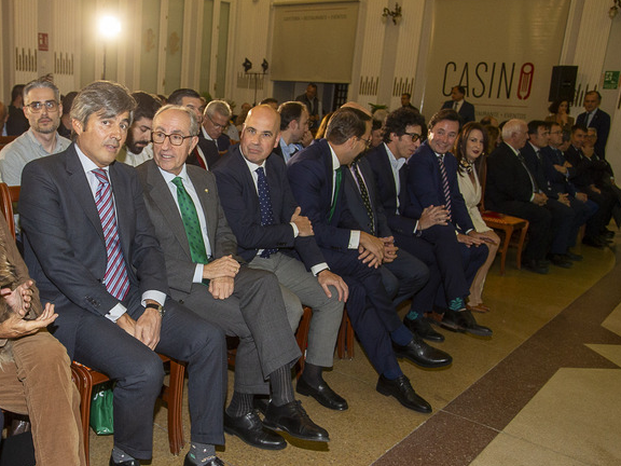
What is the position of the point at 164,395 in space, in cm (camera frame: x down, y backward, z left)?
(82, -286, 74)

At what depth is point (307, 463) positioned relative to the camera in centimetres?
243

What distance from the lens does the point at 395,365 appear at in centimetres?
312

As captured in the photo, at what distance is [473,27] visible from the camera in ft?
37.5

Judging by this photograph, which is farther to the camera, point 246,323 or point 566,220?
point 566,220

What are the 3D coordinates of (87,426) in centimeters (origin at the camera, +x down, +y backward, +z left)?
(65, -185, 74)

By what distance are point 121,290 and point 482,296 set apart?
353 centimetres

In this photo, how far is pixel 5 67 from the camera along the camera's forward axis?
8953 millimetres

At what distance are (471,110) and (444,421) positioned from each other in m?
8.80

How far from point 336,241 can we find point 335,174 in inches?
15.7

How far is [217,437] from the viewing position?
2171 millimetres

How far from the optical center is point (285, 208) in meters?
3.25

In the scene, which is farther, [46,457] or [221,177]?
[221,177]

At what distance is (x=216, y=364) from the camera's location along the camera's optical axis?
7.20ft

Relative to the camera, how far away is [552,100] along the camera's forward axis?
1037 centimetres

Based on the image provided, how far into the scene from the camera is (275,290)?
262cm

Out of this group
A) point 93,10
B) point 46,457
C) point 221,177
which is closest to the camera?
point 46,457

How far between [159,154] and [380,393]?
1669 mm

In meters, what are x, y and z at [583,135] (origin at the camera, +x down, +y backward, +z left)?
(-1.12, -7.88, -3.16)

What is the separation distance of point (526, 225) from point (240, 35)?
959cm

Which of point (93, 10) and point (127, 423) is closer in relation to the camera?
point (127, 423)

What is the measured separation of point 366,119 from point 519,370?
68.1 inches

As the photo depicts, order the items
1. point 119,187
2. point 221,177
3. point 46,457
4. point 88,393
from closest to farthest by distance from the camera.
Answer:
1. point 46,457
2. point 88,393
3. point 119,187
4. point 221,177
